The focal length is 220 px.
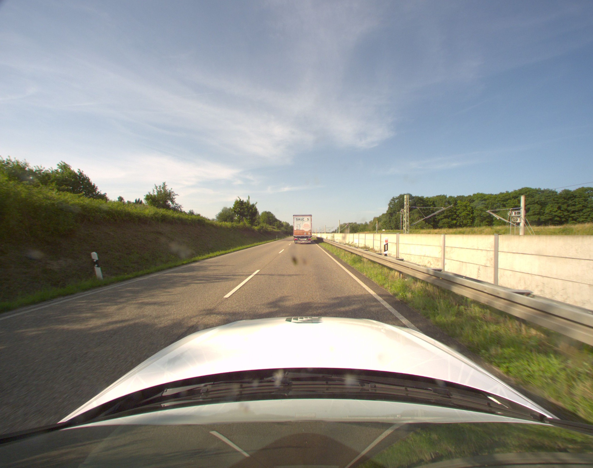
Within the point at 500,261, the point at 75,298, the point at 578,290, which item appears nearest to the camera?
the point at 75,298

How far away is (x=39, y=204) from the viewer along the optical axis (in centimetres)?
894

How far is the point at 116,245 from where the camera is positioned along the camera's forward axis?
11730 millimetres

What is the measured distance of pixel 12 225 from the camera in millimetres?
7927

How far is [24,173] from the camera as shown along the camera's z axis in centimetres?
2431

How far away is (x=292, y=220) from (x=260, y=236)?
2049 centimetres

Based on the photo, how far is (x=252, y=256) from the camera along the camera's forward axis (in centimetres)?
1456

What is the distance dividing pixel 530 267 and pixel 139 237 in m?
22.4

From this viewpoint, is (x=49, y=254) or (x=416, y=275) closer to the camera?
(x=416, y=275)

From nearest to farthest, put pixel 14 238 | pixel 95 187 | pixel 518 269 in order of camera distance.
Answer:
1. pixel 14 238
2. pixel 518 269
3. pixel 95 187

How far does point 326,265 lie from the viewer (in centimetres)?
1027

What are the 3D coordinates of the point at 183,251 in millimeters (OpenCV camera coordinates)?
(-8768, 1402, 16545)

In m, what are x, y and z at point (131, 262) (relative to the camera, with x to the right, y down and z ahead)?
(-8.64, 1.51, 11.34)

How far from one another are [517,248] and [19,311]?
19.2 metres

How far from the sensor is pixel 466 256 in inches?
629

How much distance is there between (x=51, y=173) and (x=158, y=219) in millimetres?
18459

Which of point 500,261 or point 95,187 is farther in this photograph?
point 95,187

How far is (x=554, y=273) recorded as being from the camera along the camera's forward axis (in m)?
10.4

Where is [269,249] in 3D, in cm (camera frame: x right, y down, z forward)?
(-294, 157, 2065)

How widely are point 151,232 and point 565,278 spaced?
23.5 metres

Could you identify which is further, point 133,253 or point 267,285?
point 133,253

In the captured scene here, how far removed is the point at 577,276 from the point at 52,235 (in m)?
22.7

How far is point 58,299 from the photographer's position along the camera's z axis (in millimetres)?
5202
